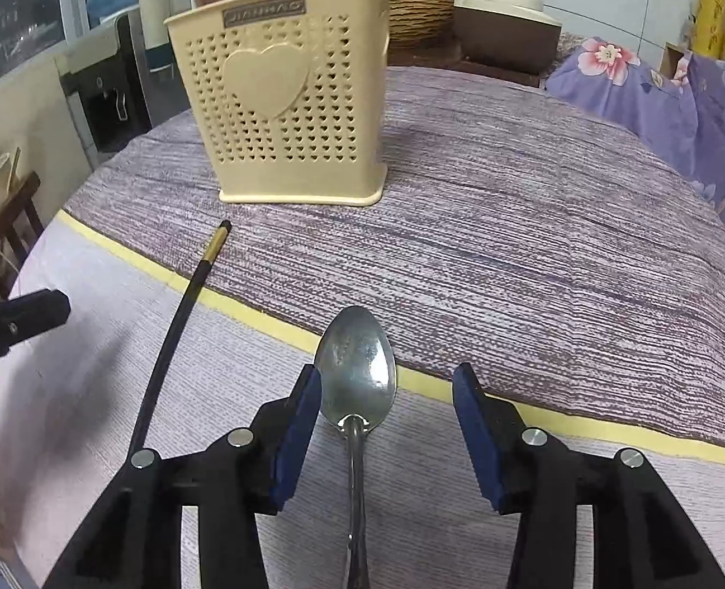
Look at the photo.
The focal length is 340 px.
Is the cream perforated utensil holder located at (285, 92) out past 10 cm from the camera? Yes
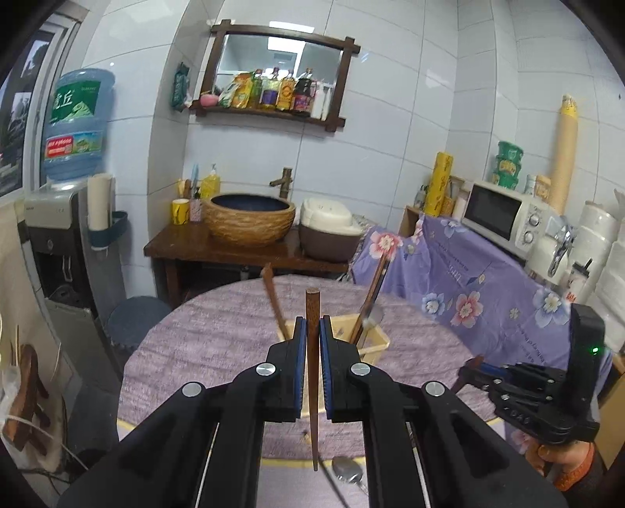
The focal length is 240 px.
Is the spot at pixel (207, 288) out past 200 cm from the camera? No
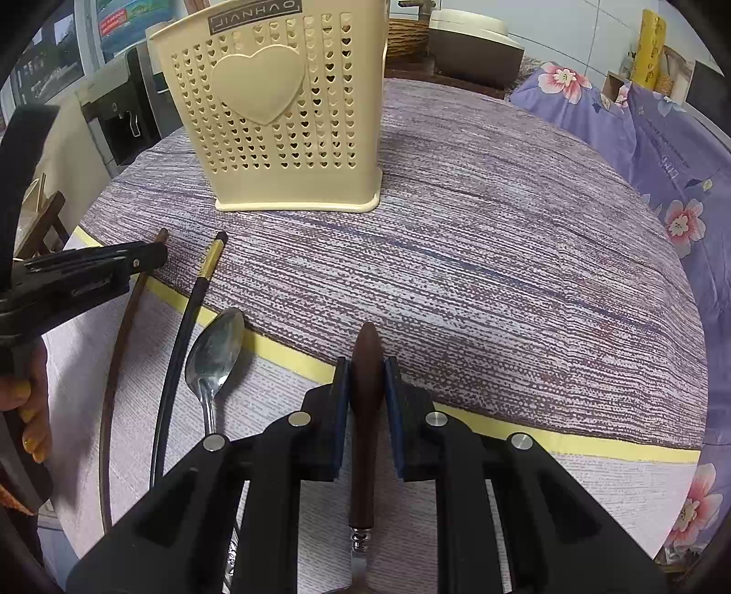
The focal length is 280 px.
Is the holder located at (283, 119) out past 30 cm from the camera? No
